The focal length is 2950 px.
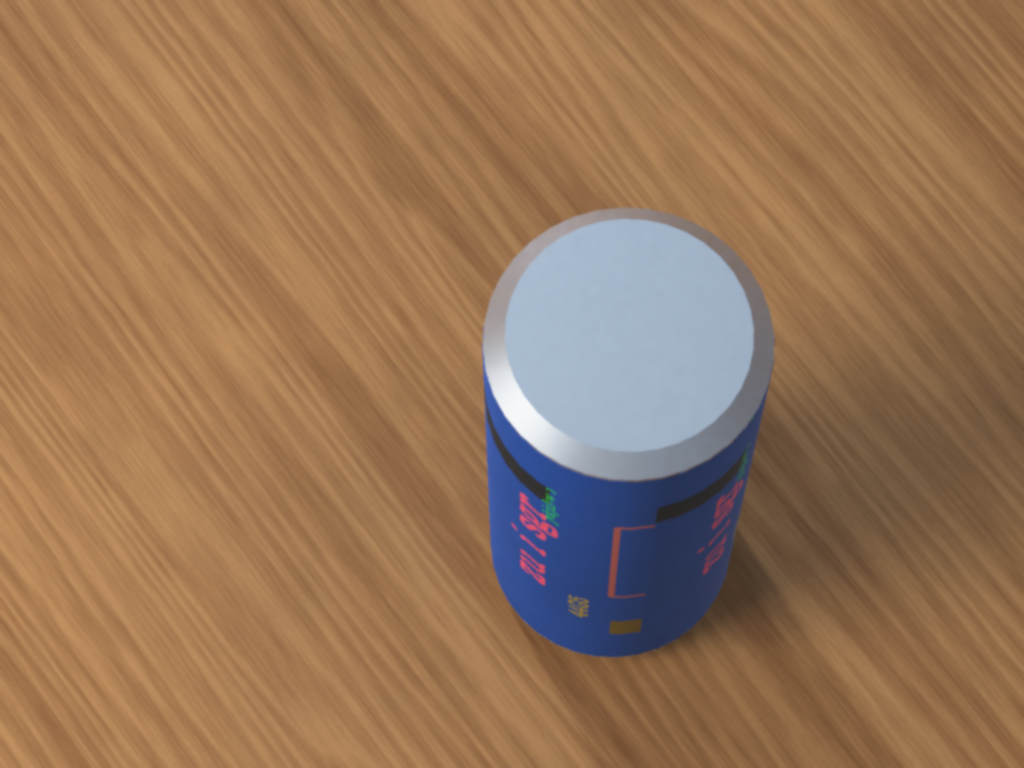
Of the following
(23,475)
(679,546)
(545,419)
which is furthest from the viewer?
(23,475)

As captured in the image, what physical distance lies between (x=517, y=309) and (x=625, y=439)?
31 millimetres

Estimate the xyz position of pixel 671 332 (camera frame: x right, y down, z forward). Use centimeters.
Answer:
(2.9, -0.9, 53.2)

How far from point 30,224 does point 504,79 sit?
0.381 feet

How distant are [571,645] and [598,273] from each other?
130 mm

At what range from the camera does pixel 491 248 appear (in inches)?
26.87

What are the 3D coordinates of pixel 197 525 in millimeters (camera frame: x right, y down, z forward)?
(-70, 32, 660)

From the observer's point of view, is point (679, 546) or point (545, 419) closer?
point (545, 419)

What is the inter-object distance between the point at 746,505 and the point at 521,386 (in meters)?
0.144

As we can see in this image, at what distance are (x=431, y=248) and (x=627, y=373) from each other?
161 mm

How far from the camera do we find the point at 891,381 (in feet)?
2.201

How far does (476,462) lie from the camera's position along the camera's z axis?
66.5 centimetres

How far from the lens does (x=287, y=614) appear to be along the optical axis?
65.3 centimetres

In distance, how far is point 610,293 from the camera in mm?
534

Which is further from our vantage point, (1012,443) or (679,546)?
(1012,443)

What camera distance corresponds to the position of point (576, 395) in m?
0.528

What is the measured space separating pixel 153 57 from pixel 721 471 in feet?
0.725

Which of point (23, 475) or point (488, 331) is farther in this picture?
point (23, 475)

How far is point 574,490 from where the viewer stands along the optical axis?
0.538 metres

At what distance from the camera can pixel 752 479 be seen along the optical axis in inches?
26.10

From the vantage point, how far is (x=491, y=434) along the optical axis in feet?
1.836

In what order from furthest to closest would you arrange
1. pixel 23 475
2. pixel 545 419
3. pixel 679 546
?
pixel 23 475
pixel 679 546
pixel 545 419

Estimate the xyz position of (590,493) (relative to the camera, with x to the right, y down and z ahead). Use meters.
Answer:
(0.014, 0.020, 0.537)
